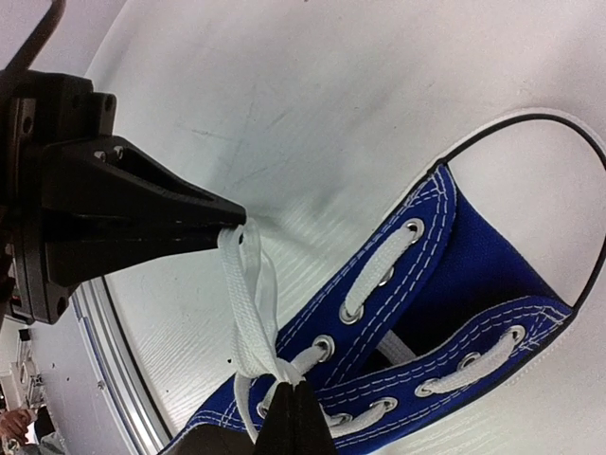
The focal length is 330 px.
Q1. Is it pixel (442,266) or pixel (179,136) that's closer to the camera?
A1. pixel (442,266)

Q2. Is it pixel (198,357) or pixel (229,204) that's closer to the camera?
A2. pixel (229,204)

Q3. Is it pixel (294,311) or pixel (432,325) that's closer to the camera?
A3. pixel (432,325)

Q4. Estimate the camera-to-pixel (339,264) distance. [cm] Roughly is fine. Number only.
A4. 17

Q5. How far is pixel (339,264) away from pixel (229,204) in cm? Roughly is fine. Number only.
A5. 7

